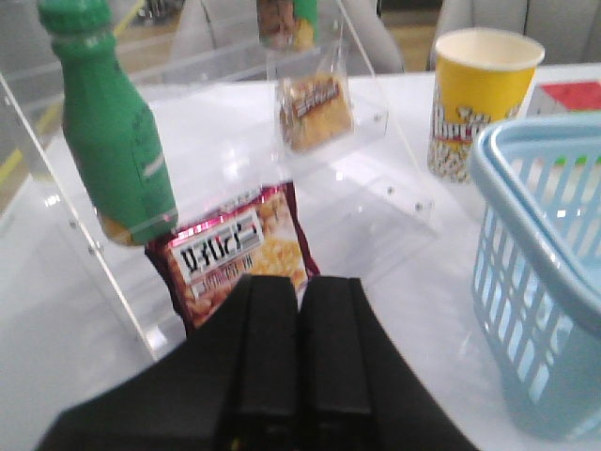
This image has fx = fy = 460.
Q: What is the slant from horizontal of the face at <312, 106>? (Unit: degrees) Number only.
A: 82
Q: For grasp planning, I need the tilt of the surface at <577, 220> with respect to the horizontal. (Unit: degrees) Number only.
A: 89
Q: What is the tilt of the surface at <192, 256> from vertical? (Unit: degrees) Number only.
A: 18
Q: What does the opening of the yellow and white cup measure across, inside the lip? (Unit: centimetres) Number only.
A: 10.1
